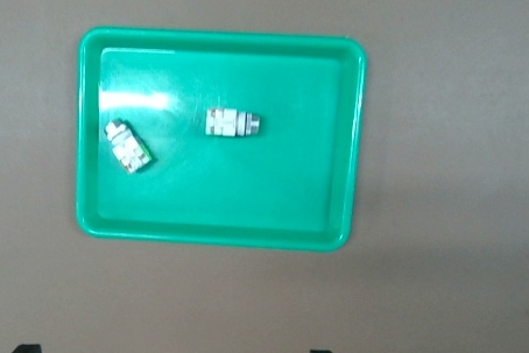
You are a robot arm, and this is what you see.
I'm curious how wide the green tray at 274,189 is. Answer: around 33.3 centimeters
What's the range from the camera to the green tray at 274,189? Answer: around 57.0 centimeters
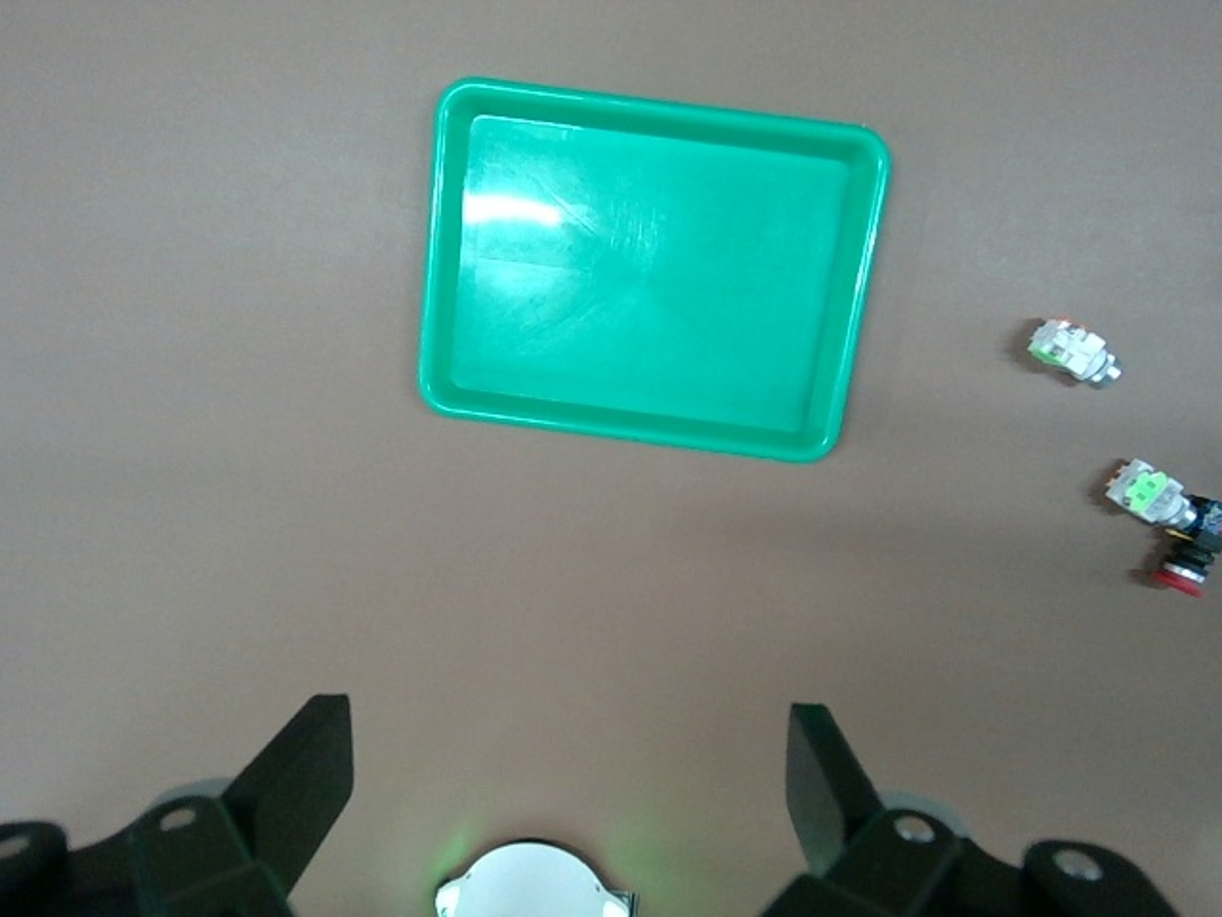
What's the range from the camera to the green tray at 646,272? Answer: around 58.6 centimeters
